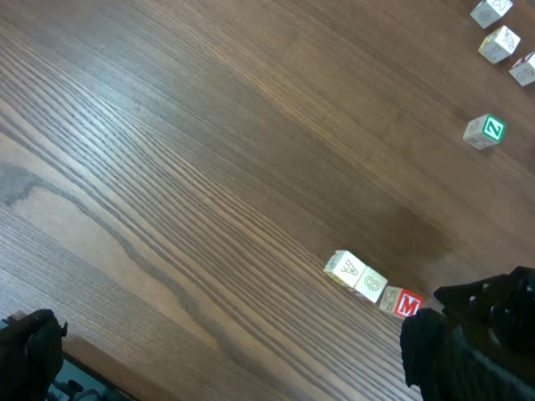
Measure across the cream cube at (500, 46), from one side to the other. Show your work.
Physical size ≈ 3.8 cm
Opposite edges: (489, 35), (509, 55)
Size in pixels = sqrt((509 - 489)^2 + (55 - 35)^2) = 28 px
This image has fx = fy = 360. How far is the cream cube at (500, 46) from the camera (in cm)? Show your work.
Distance = focal length * physical size / size in pixels = 360 * 3.8 / 28 = 48.9 cm
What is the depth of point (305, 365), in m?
0.400
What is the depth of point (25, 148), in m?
0.378
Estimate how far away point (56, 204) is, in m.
0.377
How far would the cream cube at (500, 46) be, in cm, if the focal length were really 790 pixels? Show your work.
Distance = focal length * physical size / size in pixels = 790 * 3.8 / 28 = 107.2 cm
